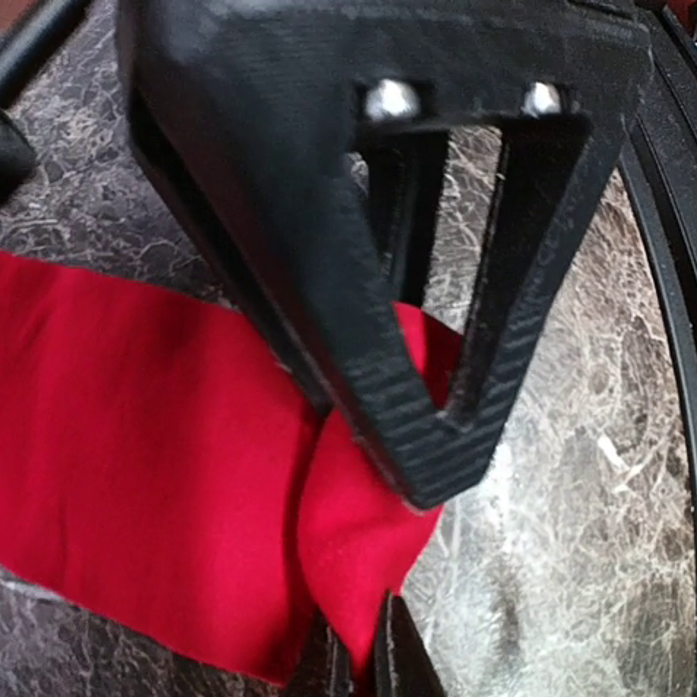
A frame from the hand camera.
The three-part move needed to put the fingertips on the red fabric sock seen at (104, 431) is 60 millimetres to the left, 24 millimetres up and 29 millimetres forward.
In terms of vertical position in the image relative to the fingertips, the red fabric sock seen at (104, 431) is further up.
